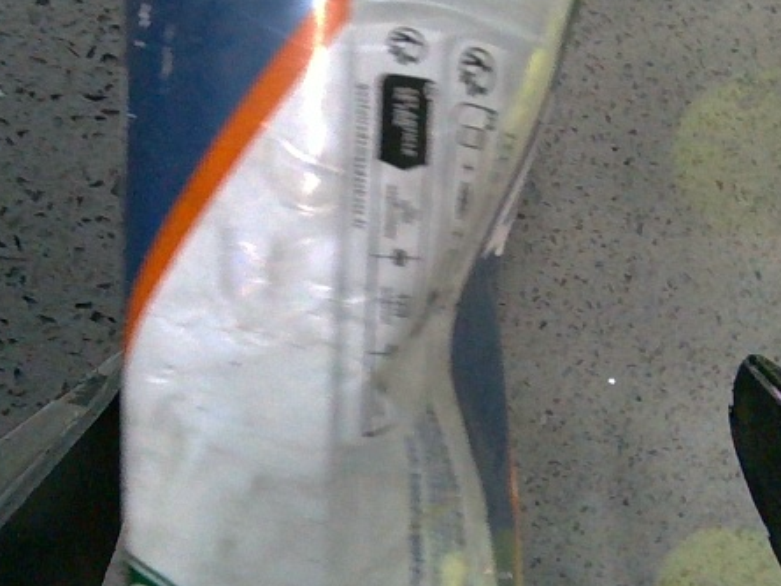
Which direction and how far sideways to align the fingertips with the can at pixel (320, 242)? Around 1.3 cm to the left.
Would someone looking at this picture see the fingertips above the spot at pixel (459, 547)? Yes.
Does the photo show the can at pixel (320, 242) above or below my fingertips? In the photo, the can at pixel (320, 242) is above the fingertips.
